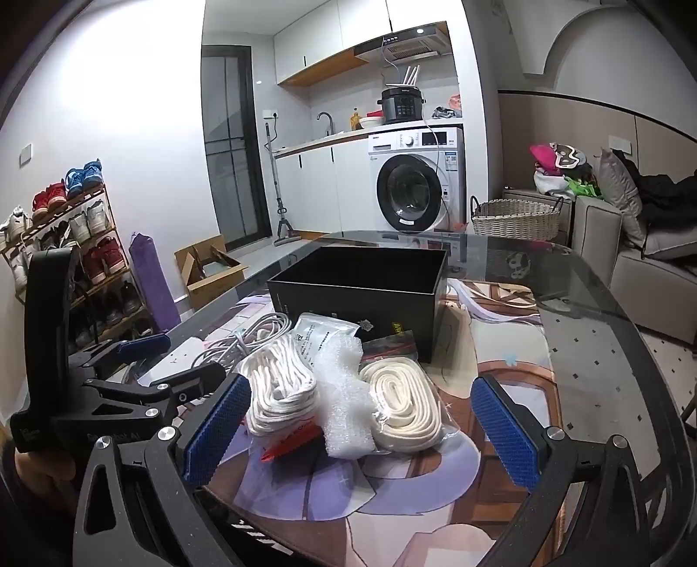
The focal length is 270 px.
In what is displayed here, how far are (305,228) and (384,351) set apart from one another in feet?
7.74

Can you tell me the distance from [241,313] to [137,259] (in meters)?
1.02

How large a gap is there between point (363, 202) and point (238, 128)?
56.44 inches

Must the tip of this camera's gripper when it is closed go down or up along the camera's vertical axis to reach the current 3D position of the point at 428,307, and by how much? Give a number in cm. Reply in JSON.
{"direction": "up", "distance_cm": 3.2}

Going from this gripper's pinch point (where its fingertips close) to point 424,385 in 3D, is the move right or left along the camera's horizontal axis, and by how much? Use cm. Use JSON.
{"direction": "right", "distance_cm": 4.9}

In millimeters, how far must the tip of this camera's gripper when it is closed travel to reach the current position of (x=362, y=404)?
43

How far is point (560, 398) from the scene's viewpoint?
17.8 cm

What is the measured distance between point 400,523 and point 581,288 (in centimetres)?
44.2

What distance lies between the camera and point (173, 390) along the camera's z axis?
0.12 metres

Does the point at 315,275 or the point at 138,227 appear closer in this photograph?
the point at 315,275

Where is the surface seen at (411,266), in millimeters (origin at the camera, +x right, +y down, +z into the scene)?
(63, -45, 333)

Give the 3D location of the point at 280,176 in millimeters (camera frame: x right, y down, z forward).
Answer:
(-783, -1208, 2299)

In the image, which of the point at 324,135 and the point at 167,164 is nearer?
the point at 167,164

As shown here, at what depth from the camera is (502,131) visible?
4.542 feet

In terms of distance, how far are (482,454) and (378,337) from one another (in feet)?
0.47

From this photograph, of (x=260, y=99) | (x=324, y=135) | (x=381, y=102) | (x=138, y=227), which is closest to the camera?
(x=138, y=227)

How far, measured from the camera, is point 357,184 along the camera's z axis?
182.8 centimetres

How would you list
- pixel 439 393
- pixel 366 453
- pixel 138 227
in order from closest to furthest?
pixel 366 453 < pixel 439 393 < pixel 138 227

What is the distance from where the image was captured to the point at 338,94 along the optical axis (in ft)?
6.67

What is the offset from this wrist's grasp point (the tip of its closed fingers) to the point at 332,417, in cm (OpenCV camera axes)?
(-1.9, 3.4, 2.4)

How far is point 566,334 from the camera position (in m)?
0.25

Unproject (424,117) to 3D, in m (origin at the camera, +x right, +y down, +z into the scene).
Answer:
(0.410, -1.199, 1.408)

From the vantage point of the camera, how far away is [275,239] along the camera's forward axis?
2.52m

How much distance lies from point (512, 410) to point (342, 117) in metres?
2.75

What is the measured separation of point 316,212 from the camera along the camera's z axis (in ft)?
7.31

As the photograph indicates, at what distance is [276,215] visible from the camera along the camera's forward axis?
7.962 feet

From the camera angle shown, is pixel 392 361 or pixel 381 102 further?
pixel 381 102
